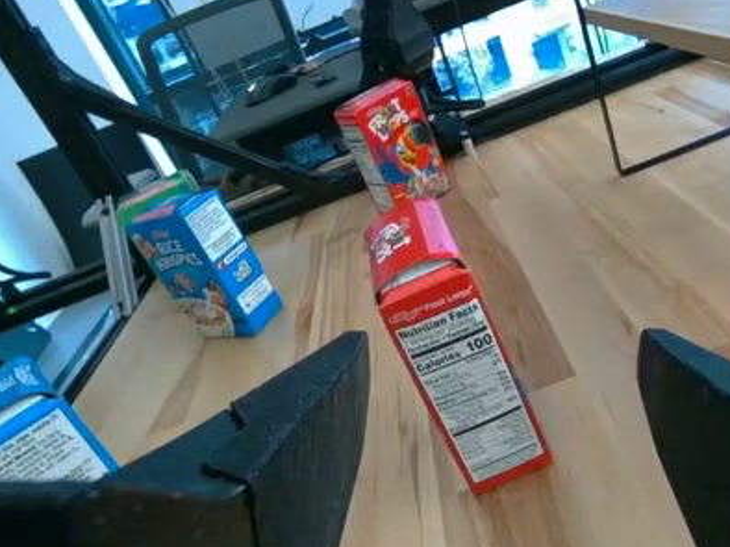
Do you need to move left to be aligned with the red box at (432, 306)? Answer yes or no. yes
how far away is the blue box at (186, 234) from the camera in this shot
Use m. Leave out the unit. 0.468
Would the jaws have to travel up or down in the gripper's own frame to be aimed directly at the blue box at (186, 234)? down
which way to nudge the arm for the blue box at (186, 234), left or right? left
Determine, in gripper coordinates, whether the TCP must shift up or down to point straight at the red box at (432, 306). down
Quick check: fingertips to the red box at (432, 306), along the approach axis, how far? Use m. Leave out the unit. 0.117
